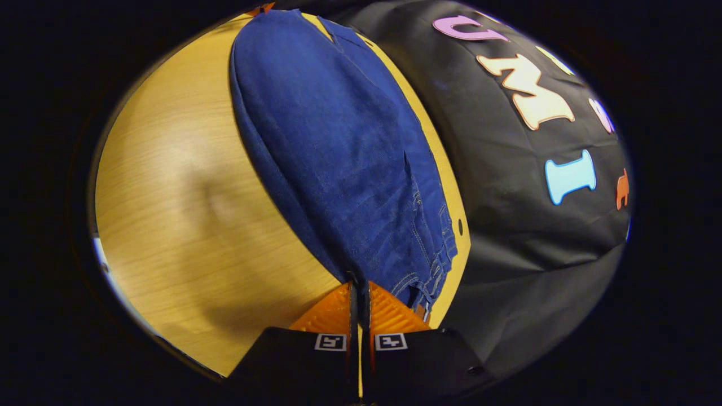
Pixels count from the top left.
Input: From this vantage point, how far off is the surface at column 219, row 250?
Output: roughly 7.4 centimetres
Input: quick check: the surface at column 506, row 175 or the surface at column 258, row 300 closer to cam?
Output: the surface at column 258, row 300
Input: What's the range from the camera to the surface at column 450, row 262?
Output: roughly 29.7 centimetres
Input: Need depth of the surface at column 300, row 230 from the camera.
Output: roughly 11.6 centimetres
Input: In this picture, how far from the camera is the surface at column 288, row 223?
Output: roughly 11.1 centimetres
